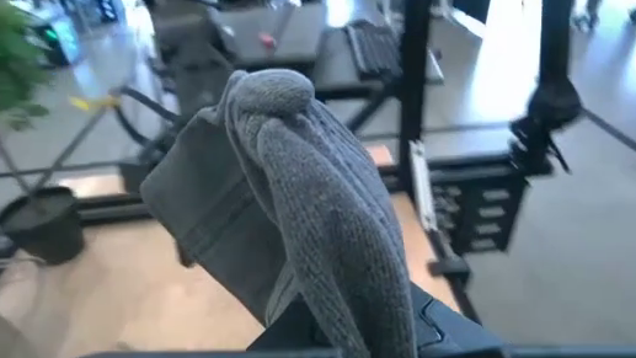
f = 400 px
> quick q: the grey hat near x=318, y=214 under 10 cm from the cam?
Yes
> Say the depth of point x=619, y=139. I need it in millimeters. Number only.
2489
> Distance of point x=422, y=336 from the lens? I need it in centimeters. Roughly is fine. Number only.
6
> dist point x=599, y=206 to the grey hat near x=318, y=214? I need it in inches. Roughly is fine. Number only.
94
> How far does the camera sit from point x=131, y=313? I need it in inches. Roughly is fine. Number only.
23
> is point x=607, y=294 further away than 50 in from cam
Yes
